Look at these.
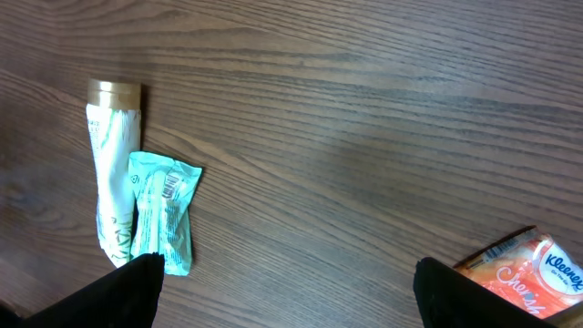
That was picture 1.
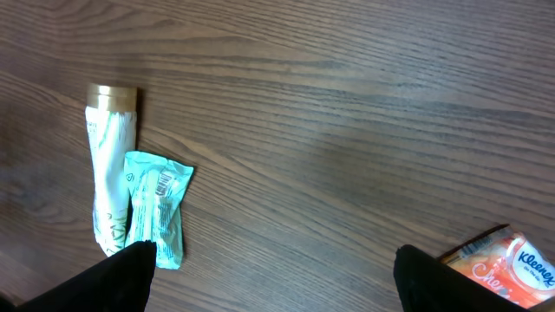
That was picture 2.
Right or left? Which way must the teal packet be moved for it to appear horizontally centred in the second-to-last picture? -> right
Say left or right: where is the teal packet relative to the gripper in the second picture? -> left
